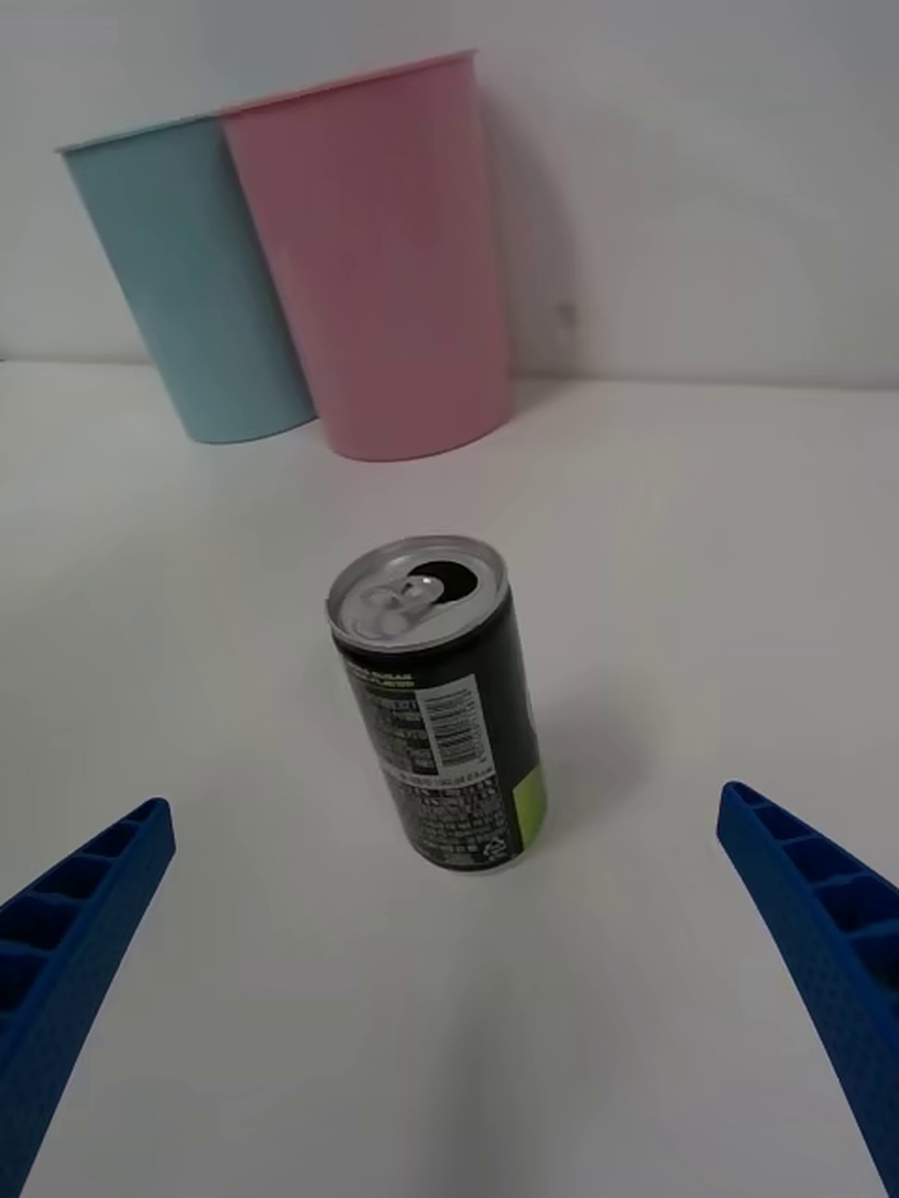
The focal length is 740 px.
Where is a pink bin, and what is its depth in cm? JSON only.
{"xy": [375, 231], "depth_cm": 42.9}
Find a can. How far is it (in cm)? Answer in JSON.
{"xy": [431, 656], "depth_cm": 18.9}
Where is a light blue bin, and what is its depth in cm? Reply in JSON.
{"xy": [176, 221], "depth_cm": 49.9}
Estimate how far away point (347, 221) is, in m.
0.425
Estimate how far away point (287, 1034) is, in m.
0.215
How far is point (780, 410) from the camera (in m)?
0.472
